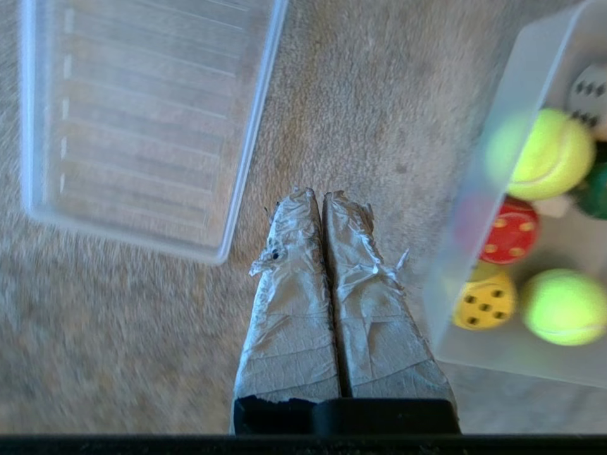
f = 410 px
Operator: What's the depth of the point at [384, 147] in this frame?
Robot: That's 13.4 in.
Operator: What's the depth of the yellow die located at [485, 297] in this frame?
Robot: That's 13.1 in.
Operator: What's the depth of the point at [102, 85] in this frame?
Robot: That's 12.6 in.
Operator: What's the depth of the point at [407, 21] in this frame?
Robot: That's 12.0 in.
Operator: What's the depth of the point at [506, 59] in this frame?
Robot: That's 12.4 in.
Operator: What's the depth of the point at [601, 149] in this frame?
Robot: That's 12.0 in.
